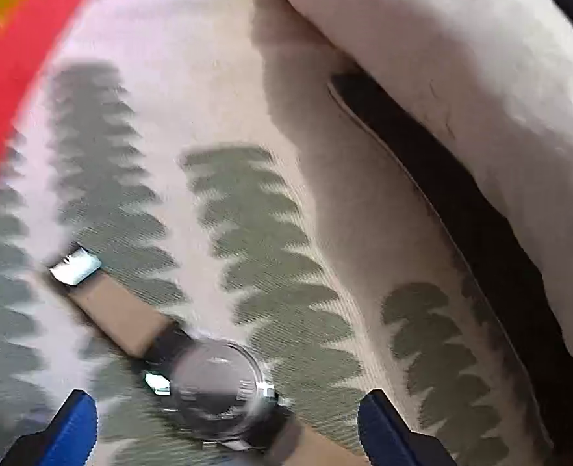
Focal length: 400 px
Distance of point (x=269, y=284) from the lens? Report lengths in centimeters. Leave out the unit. 17.1
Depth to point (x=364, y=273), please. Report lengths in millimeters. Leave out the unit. 189
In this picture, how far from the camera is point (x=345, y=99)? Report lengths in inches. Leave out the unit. 9.9
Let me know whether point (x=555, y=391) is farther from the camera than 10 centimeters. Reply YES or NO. YES.
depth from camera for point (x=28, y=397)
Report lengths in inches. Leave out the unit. 5.0
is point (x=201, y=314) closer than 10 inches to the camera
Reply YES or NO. YES.
